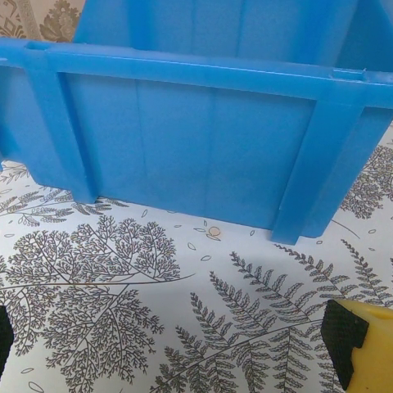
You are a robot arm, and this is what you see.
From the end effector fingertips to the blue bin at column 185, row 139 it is 10.1 centimetres.
